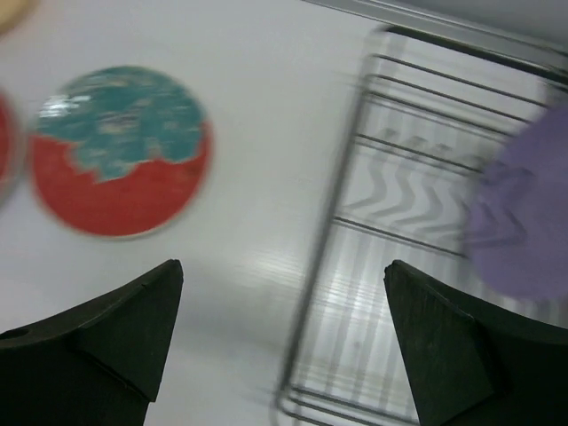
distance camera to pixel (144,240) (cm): 41
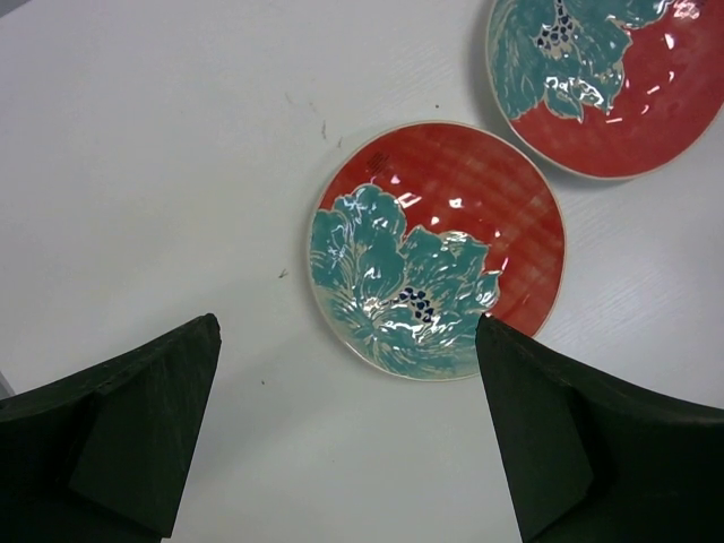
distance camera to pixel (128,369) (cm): 10
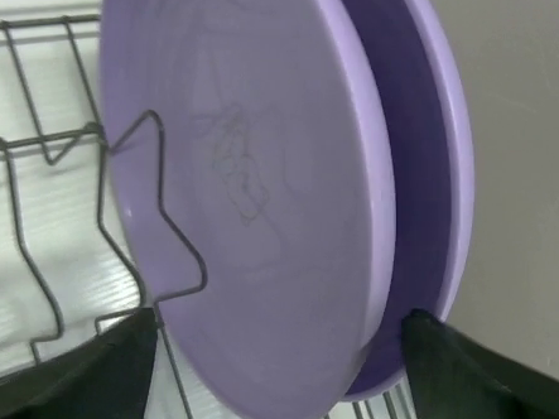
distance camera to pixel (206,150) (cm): 20
